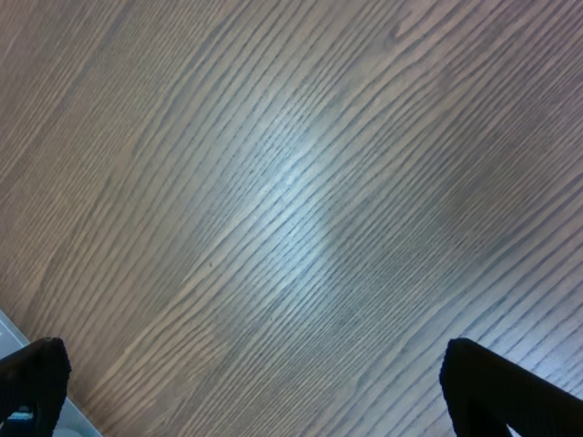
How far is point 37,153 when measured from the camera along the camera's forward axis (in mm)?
378

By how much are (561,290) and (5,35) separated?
1.798 ft

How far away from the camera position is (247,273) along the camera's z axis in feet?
1.131

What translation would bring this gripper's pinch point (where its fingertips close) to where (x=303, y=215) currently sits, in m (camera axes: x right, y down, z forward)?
(0.019, -0.037, 0.236)

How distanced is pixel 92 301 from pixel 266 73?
27.8 centimetres

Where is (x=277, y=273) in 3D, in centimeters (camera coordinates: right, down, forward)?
(-1.3, 4.7, 33.9)

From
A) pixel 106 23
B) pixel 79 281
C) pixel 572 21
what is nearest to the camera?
pixel 572 21

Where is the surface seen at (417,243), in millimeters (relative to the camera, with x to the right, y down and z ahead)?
(96, 19, 316)

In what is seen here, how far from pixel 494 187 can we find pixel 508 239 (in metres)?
0.039

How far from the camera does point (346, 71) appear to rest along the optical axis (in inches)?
12.40

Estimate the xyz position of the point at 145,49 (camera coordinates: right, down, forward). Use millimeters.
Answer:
(-134, -155, 346)

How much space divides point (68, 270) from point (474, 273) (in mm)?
372

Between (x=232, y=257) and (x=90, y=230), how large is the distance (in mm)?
152

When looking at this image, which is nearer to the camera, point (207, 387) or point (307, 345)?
point (307, 345)

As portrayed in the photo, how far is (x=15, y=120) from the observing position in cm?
38.1

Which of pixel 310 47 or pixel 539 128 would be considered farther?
pixel 310 47

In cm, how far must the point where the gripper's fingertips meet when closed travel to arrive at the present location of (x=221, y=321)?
27.1

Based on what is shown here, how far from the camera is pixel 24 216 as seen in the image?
15.25 inches

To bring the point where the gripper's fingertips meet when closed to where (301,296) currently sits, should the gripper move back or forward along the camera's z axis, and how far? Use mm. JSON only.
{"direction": "forward", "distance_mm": 242}

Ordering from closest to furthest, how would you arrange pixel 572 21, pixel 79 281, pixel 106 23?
pixel 572 21 < pixel 106 23 < pixel 79 281

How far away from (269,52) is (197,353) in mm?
275

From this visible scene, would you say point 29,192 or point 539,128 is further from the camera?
point 29,192

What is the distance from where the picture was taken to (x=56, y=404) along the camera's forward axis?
86 millimetres

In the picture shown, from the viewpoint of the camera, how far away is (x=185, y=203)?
0.351m

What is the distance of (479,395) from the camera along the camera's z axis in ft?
0.278

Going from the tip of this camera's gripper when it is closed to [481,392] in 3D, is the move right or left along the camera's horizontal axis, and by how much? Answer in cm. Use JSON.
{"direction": "right", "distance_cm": 4.9}

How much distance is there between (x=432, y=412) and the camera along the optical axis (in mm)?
324
